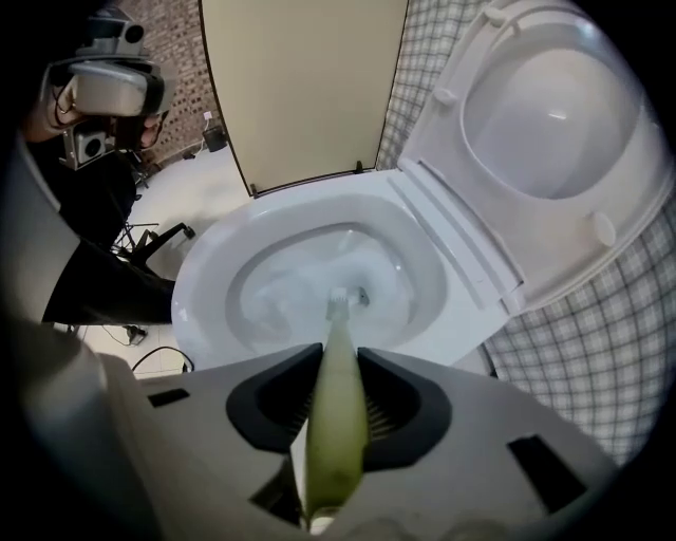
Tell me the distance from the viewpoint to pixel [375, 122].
Approximately 0.746 m.
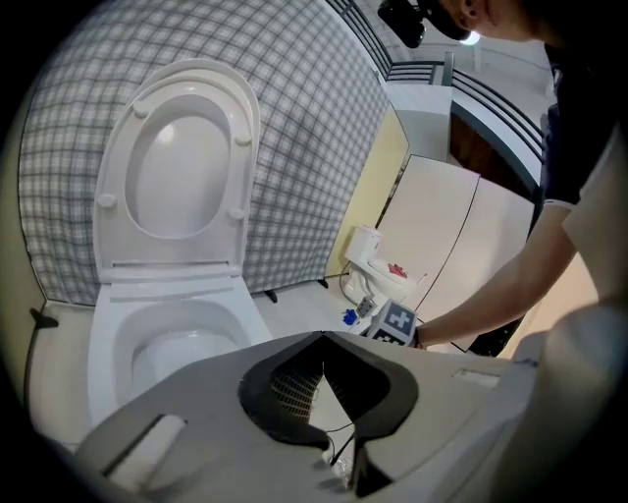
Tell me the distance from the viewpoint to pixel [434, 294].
Approximately 1.333 m.
